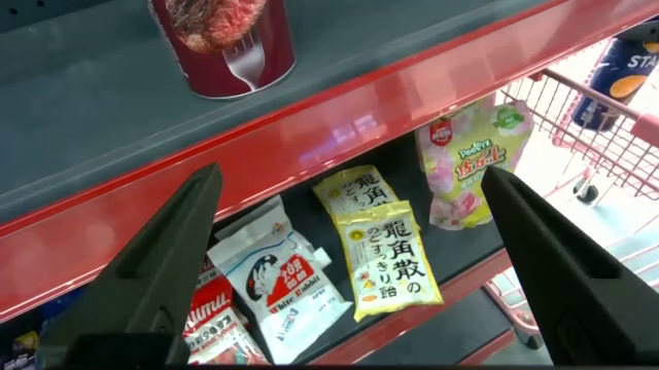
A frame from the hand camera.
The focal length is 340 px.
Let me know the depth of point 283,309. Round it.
~50 cm

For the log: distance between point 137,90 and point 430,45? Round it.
~18 cm

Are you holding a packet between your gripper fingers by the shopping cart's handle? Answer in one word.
No

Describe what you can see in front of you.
I'm looking at store-style shelves with red edges, with my two dark gripper fingers reaching in from the bottom. Several colourful packets with Asian writing sit on the lower shelf, and a can stands on the shelf above. A pink shopping cart is off to the right.

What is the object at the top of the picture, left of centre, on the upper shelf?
It's a dark red can with a picture of meat and a fork on it.

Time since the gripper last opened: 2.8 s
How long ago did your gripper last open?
My gripper last opened 2.8 seconds ago.

